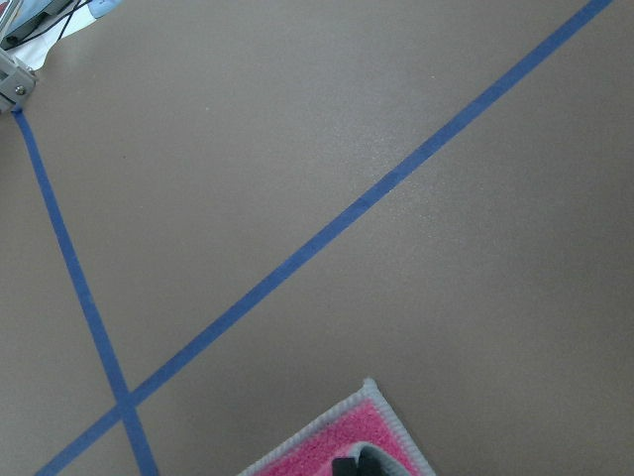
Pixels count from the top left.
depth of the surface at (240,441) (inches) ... 9.2
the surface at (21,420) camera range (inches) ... 11.7
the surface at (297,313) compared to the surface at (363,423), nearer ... surface at (363,423)
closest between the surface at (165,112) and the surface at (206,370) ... surface at (206,370)
